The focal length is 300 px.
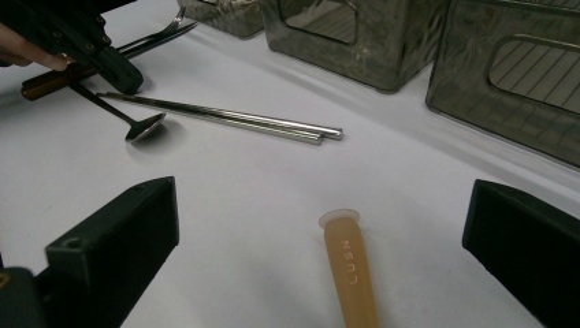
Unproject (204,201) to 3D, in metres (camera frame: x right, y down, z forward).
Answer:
(-0.053, 0.023, 0.185)

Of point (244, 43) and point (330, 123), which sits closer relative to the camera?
point (330, 123)

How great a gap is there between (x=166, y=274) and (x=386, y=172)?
13.6cm

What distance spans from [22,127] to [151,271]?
0.300 m

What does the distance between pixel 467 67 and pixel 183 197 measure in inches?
7.46

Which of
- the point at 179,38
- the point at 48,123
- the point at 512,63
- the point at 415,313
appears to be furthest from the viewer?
the point at 179,38

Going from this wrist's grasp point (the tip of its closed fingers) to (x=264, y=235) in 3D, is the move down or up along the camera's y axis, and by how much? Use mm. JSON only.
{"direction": "down", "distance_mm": 33}

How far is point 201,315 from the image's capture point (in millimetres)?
140

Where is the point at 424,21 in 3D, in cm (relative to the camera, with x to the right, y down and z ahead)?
(9.3, -9.9, 20.4)

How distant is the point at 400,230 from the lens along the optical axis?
0.502 feet

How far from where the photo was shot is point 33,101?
30.8cm

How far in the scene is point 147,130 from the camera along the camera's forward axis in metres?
0.229

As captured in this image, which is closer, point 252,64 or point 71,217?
point 71,217

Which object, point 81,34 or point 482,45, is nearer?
point 482,45

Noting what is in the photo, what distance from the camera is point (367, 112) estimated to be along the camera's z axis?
0.218 meters

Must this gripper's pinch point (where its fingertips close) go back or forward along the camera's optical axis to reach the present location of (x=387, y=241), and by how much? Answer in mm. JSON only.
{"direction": "forward", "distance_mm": 38}

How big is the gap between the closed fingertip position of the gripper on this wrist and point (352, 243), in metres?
0.044

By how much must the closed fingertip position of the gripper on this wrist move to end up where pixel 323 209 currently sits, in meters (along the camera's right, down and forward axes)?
(0.010, 0.019, 0.056)

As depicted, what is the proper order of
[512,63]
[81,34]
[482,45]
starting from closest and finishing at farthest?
[482,45] → [512,63] → [81,34]

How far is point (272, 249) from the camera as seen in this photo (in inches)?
6.17

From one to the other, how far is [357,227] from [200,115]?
0.163 m

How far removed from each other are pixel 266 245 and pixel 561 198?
0.153 metres

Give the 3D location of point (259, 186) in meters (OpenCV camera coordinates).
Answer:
(-0.019, 0.014, 0.187)

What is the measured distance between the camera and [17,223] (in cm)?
19.8

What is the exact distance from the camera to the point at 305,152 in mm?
201

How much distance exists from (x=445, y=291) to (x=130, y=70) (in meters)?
0.297

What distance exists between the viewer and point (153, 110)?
0.867 ft
